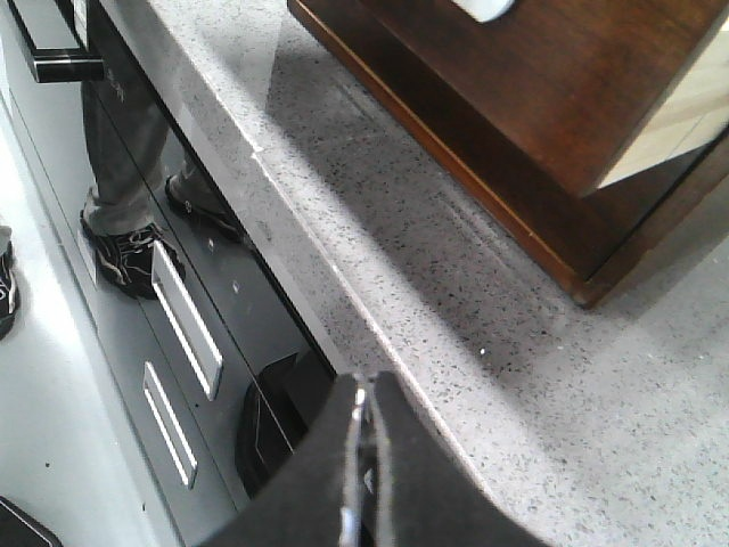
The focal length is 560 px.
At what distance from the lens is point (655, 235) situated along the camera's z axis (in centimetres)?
28.3

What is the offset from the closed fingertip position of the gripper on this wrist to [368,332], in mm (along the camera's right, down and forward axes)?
(-1, 3, 158)

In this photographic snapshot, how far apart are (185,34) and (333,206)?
0.598 feet

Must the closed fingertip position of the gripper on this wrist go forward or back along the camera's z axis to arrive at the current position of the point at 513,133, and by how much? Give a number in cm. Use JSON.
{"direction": "forward", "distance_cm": 8.8}

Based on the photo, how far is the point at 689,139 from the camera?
0.225 meters

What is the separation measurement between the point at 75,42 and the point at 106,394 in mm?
690

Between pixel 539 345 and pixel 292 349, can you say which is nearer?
pixel 539 345

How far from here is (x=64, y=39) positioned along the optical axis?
69.6 centimetres

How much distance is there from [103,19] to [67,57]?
0.182 meters

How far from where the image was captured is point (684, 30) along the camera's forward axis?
15.4 cm

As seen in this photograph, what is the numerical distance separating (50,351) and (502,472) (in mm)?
1134

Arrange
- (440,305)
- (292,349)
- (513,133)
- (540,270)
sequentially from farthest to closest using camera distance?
(292,349)
(540,270)
(440,305)
(513,133)

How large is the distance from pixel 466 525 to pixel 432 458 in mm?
16

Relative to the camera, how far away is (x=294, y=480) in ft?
0.248

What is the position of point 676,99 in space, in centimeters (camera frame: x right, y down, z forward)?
(9.6, -5.0, 17.5)

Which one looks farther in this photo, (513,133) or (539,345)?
(539,345)

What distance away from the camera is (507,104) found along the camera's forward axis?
0.204 meters

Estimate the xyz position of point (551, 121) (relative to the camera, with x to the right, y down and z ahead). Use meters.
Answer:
(0.063, -0.048, 0.192)

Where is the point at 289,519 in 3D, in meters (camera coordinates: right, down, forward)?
(-0.009, 0.030, 0.066)

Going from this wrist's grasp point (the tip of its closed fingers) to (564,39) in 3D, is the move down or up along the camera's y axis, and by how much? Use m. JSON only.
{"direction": "up", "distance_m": 0.103}

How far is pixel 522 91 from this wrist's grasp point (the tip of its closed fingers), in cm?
13.3

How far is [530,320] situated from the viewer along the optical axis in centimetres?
30.9

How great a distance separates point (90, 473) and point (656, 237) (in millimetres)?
1036

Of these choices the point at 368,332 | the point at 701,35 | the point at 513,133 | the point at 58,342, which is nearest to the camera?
the point at 701,35

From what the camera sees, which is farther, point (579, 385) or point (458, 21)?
point (579, 385)

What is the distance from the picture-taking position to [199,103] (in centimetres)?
37.9

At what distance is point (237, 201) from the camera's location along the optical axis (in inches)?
14.24
